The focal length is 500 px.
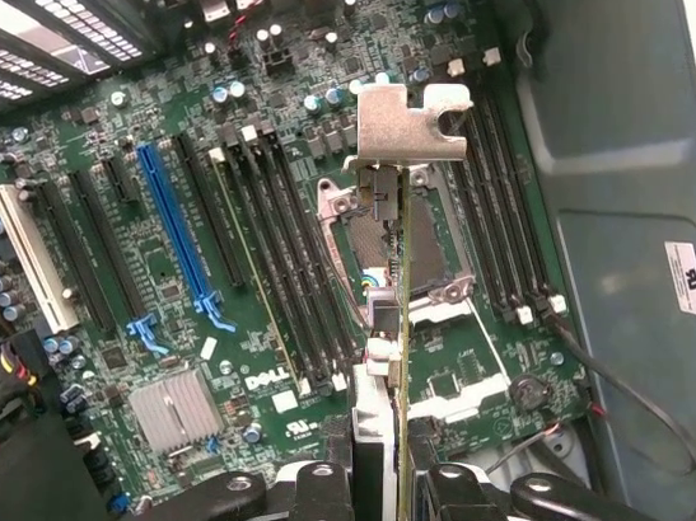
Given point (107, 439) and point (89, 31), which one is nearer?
point (89, 31)

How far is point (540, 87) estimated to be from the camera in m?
0.271

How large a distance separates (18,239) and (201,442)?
0.158 meters

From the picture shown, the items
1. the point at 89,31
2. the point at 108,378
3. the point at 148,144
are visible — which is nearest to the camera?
the point at 89,31

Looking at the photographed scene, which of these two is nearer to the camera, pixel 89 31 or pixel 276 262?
pixel 89 31

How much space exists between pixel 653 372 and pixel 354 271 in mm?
163

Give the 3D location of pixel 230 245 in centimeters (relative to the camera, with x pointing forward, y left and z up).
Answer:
(29.2, 6.8, 0.8)

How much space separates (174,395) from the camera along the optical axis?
29.1cm

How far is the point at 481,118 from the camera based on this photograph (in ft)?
0.941

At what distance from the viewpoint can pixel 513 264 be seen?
0.982 feet

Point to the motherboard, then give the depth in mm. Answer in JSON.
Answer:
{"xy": [183, 291], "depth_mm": 295}

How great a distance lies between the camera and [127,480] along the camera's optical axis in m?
0.308

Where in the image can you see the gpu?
[401, 355]

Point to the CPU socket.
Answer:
[379, 244]

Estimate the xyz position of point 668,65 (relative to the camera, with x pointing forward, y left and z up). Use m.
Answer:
(0.175, -0.111, 0.067)

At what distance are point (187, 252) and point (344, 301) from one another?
94mm

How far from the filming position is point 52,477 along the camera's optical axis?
25.3cm

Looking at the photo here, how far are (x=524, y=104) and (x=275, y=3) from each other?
148 mm

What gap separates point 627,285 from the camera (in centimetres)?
24.1

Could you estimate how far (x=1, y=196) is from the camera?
0.270 m
